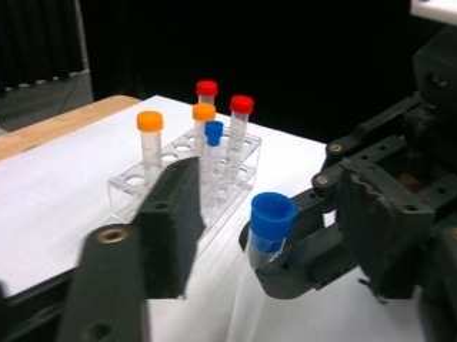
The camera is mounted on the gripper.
What's the real length of the blue cap located at (273, 207), longest dimension, in millimetres?
23 millimetres.
Tell me the width of the blue cap located at (273, 207) in the real world. Report lengths in millimetres.
15 millimetres.
how far away is the blue cap located at (273, 207) from the camera in this shot
(A) 75 millimetres
(B) 48 millimetres
(C) 117 millimetres
(C) 117 millimetres
